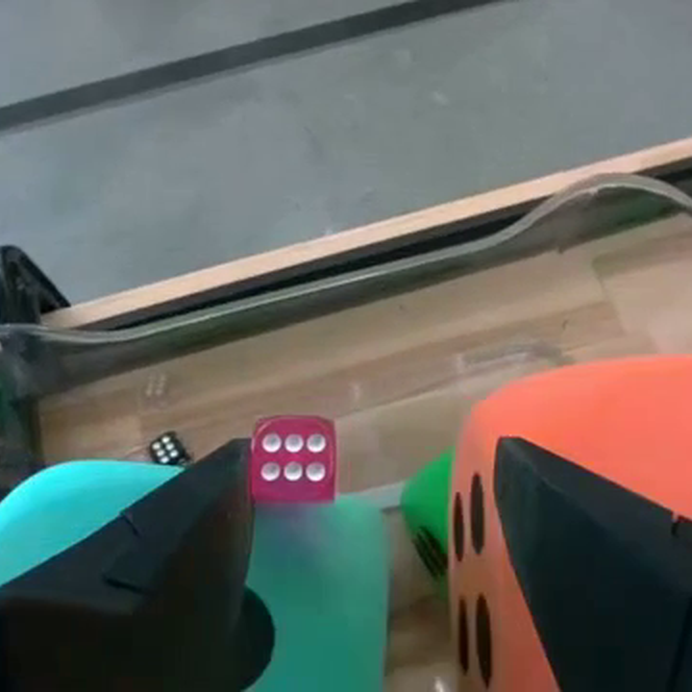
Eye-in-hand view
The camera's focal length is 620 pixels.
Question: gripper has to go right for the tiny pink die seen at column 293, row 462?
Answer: no

